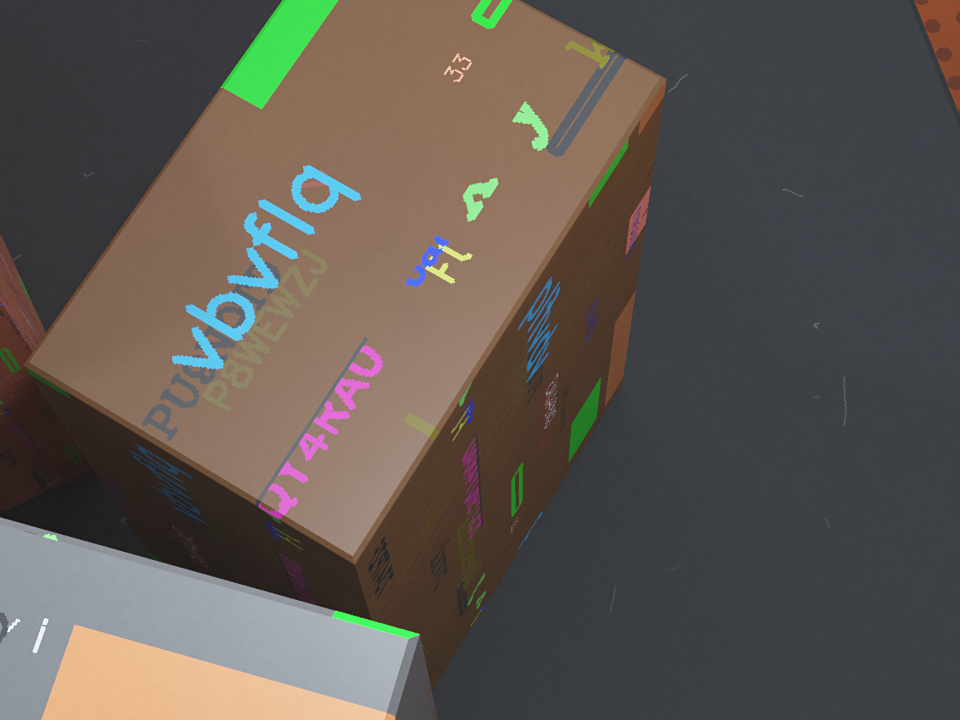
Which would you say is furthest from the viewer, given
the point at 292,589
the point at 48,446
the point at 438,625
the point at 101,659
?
the point at 48,446

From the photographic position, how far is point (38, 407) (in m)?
0.452

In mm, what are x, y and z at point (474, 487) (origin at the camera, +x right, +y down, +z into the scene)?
(-1, 23, 391)

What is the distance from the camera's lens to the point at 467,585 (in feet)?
1.466

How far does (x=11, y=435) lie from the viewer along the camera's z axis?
1.505ft

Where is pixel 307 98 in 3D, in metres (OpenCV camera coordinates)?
(-0.028, -0.042, 0.353)

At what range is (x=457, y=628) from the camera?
0.466 m

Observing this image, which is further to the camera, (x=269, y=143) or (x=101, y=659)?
(x=269, y=143)

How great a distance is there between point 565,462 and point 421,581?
99 mm

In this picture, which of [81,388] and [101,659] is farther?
[81,388]

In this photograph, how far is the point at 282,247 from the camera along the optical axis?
0.344 m

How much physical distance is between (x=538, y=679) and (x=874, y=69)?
171mm

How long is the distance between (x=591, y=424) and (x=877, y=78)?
0.116 m

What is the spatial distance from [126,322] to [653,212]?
0.205m

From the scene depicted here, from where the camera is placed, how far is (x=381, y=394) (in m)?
0.336

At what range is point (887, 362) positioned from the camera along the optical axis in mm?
506

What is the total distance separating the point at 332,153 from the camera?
0.349 metres

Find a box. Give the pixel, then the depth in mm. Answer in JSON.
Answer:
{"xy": [369, 307], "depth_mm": 341}
